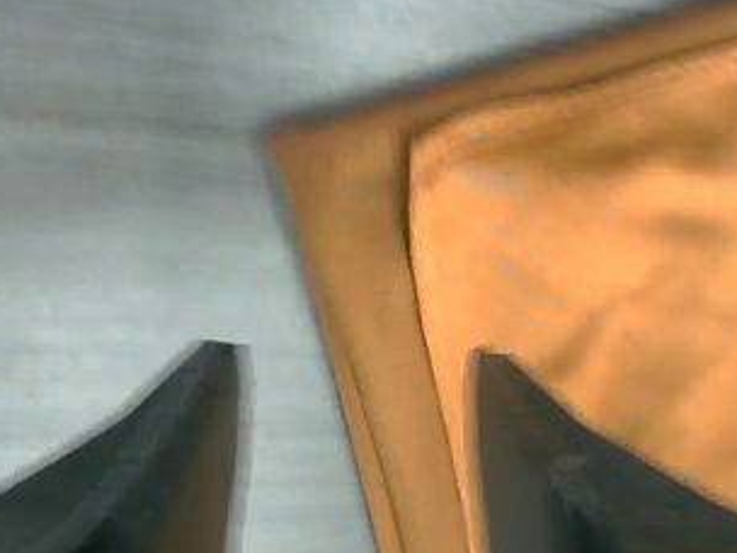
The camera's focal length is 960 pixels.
### In this photo, does the spot at pixel <689, 374> lie less than 60 centimetres from the point the shot was taken from? Yes or no?
Yes.

### Is the distance from the camera to the spot at pixel <658, 183> smaller than the distance from the camera to the spot at pixel <112, 23>? Yes or no?
No.

### From where this photo was taken, how far away is the spot at pixel <517, 401> (cm)? Tell me briefly.
It's 11.8 centimetres away.

### Assess if the spot at pixel <141, 212> is at a larger distance from the camera than the spot at pixel <112, 469>. Yes or no?
Yes.

### What's the distance between the spot at pixel <517, 401> and the spot at pixel <214, 471> (cm)? Tell me briefly.
3.9 centimetres or so.

### what is distance of the spot at pixel <214, 471> to the camera
(Unit: cm) Tell me briefly.
Its depth is about 11.9 centimetres.

